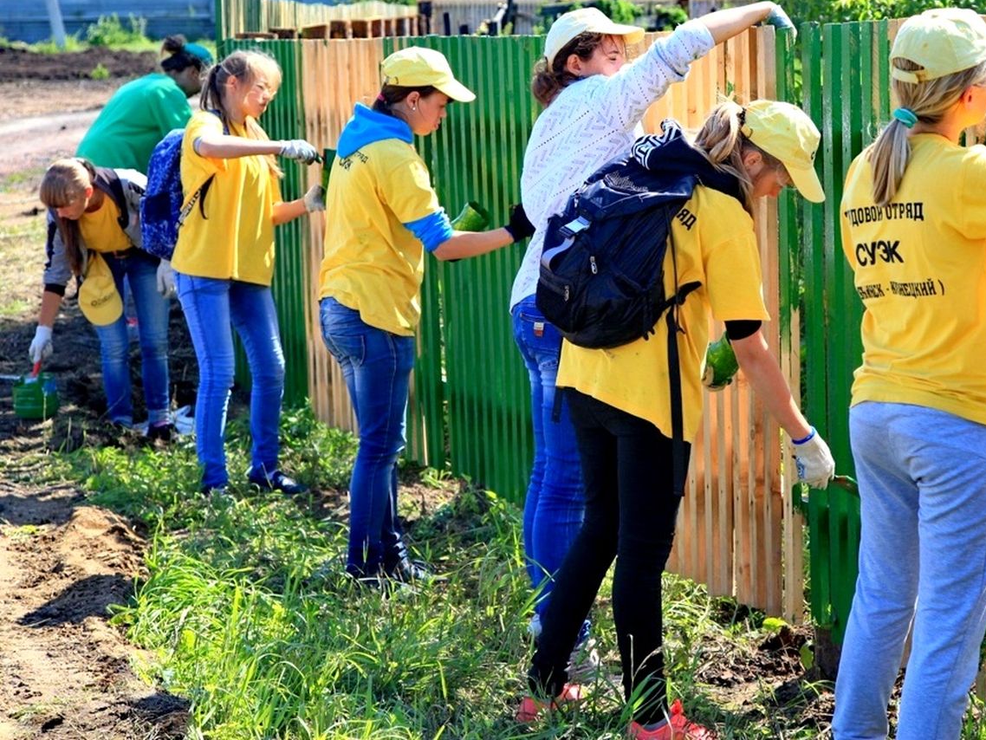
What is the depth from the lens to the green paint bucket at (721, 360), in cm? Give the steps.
Edges: (724, 336), (719, 390)
Real span across the line of sight: about 14.4 cm
Span in pixels = sqrt((724 - 719)^2 + (390 - 336)^2) = 54 px
Focal length: about 1510 px
Distance from the camera = focal length * real span / span in pixels = 1510 * 14.4 / 54 = 402.7 cm
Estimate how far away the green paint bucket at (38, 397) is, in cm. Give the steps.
Edges: (35, 368), (35, 421)
Real span across the line of sight: about 26.9 cm
Span in pixels = 421 - 368 = 53 px
Distance from the camera = focal length * real span / span in pixels = 1510 * 26.9 / 53 = 766.4 cm
